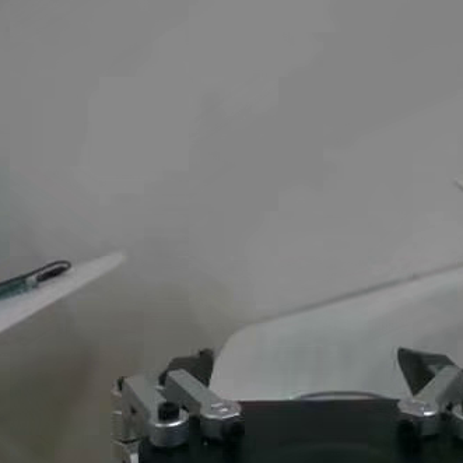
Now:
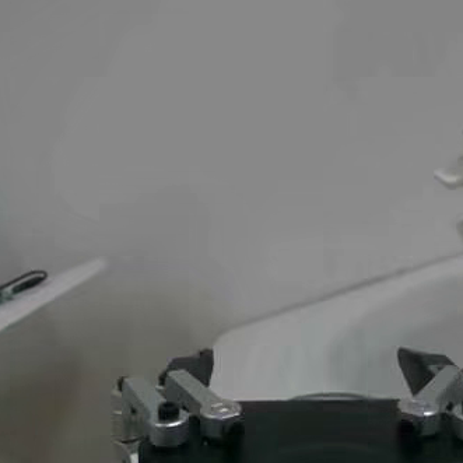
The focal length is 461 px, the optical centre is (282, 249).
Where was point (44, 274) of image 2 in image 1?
[67, 265]
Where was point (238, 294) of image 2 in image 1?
[253, 292]
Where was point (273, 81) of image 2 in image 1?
[296, 85]
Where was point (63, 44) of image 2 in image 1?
[93, 42]
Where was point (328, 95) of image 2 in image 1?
[349, 100]
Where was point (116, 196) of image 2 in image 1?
[138, 192]
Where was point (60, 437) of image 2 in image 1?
[73, 425]
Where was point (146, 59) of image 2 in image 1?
[172, 59]
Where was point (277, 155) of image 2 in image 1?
[297, 158]
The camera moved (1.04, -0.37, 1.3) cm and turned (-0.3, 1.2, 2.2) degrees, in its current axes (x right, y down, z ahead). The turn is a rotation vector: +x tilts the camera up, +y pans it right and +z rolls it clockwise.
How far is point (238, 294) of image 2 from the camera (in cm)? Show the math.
In image 1: (253, 292)
Lens distortion: small
With the camera's turn undone = (253, 292) rotated by (0.3, -1.2, -2.2) degrees = (245, 291)
Parallax in x = 245 - 238 = 7 px, too small to triangulate
Depth: about 80.4 cm
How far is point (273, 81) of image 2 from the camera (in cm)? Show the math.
In image 1: (296, 85)
Lens distortion: small
With the camera's turn undone = (296, 85) rotated by (0.3, -1.2, -2.2) degrees = (280, 82)
Parallax in x = 280 - 273 = 7 px, too small to triangulate
Depth: about 71.2 cm
